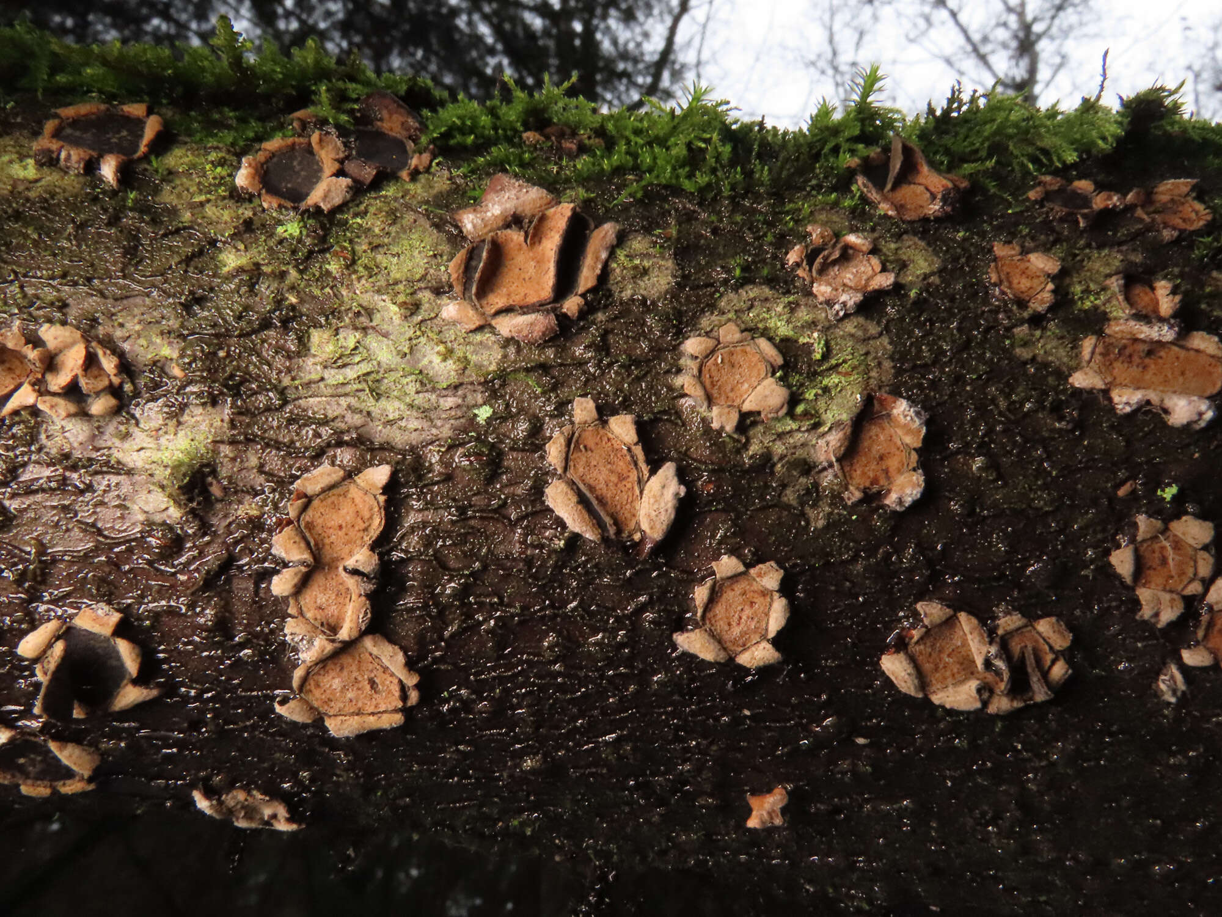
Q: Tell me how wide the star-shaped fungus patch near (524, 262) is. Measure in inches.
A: 0.6 in
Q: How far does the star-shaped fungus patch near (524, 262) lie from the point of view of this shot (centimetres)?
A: 6.9 cm
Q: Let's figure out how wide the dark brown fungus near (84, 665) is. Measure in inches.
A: 0.5 in
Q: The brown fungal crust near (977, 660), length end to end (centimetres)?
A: 1.7 cm
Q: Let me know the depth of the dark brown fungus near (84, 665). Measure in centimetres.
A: 7.4 cm
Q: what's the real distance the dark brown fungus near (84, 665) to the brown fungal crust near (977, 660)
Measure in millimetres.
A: 83 mm
